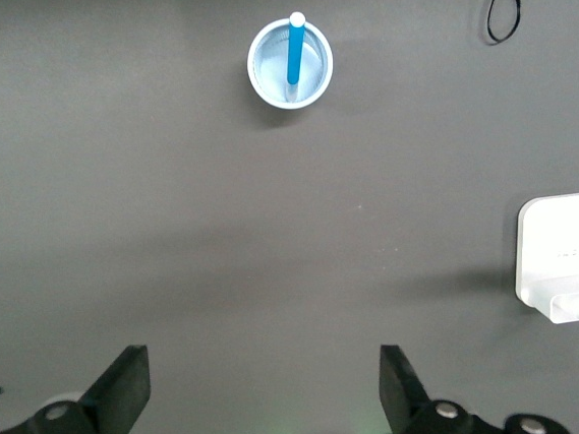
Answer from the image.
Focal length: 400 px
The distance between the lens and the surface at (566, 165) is 55 centimetres.
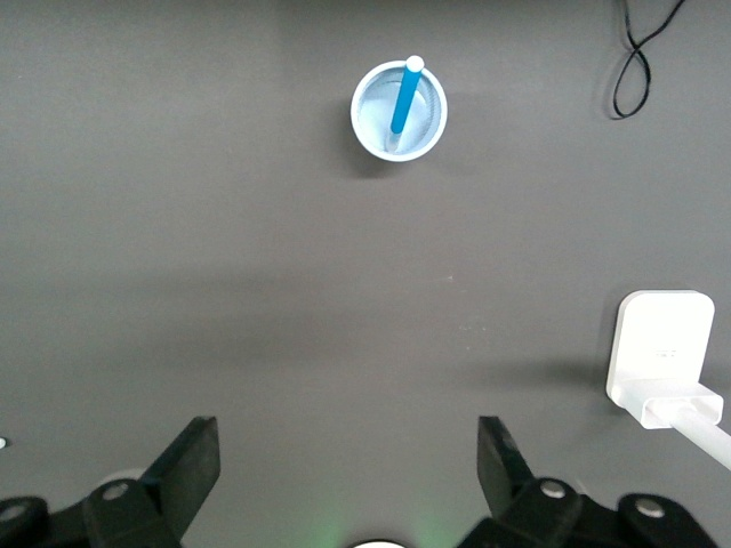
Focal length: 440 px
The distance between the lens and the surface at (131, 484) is 11 centimetres.
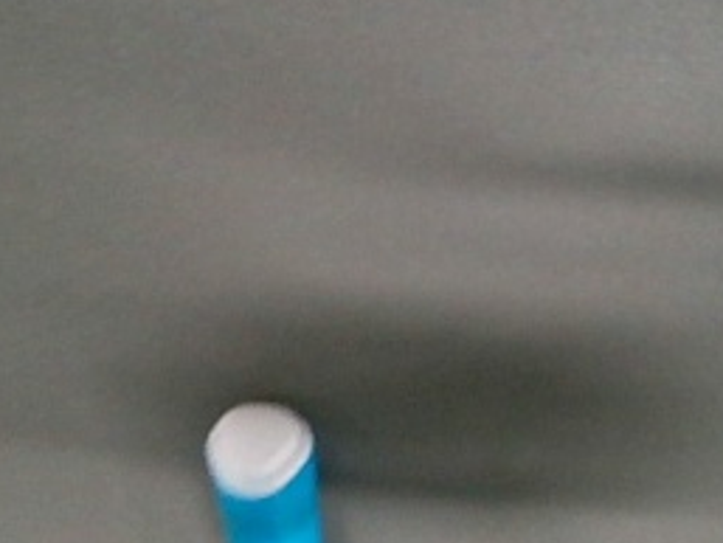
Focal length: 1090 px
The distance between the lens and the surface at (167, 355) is 15 centimetres.
